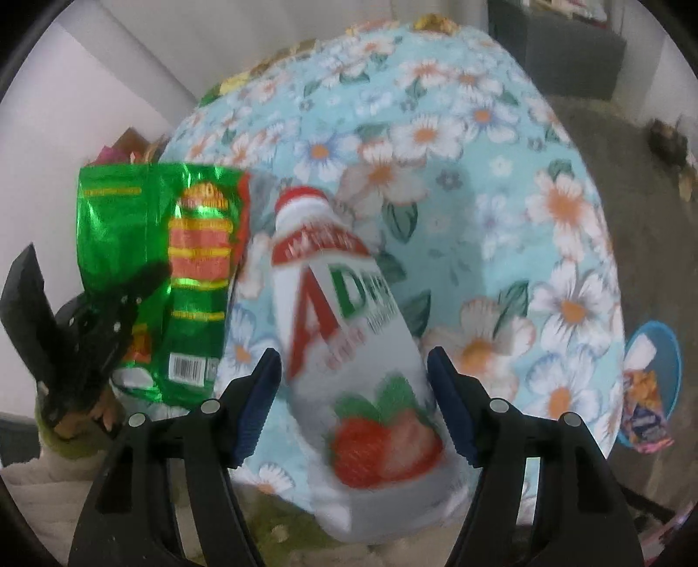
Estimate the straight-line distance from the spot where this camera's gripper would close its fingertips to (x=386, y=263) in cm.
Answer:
5.4

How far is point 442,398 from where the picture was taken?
0.304 feet

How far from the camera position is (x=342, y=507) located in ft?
0.275

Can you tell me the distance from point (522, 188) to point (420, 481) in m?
0.163

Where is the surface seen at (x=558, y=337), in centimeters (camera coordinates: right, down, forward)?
(10.3, 2.5, 10.5)

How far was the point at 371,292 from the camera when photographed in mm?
123

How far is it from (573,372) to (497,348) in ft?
0.158

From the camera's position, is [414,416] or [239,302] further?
[239,302]

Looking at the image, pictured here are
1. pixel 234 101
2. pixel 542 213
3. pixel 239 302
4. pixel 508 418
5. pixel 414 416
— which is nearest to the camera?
pixel 508 418

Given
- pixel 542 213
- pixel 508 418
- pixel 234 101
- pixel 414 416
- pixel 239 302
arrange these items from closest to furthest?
pixel 508 418, pixel 414 416, pixel 542 213, pixel 239 302, pixel 234 101

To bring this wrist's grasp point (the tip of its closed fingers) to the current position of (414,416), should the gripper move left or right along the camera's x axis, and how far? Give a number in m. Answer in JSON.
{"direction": "right", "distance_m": 0.022}

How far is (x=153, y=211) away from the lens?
0.162 meters

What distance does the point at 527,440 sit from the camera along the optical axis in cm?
6.1

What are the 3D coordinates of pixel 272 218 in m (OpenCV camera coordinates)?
(-0.058, -0.049, 0.177)

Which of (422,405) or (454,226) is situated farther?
(454,226)

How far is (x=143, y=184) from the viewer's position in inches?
6.15

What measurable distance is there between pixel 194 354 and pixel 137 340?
0.204 ft

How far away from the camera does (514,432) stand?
2.40 inches

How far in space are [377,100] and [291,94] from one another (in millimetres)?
104

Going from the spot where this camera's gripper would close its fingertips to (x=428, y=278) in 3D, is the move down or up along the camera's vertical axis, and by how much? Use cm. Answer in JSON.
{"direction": "up", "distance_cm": 4.1}

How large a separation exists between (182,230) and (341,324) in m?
0.151

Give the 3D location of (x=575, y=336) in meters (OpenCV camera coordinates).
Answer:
(0.115, 0.025, 0.102)

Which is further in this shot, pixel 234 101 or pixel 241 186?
pixel 234 101

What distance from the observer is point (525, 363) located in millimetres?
108

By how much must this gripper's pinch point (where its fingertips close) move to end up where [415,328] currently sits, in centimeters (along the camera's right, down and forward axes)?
(2.9, -1.7, 0.0)

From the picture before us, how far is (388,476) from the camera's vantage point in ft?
0.272
